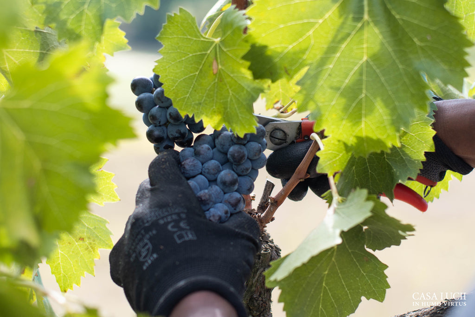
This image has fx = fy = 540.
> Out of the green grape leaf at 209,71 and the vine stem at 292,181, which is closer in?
green grape leaf
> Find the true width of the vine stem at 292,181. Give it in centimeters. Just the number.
0.8
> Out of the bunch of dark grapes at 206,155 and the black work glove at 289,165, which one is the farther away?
black work glove
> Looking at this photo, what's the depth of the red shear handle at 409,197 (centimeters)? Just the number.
51.8
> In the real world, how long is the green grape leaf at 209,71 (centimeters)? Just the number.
10.9
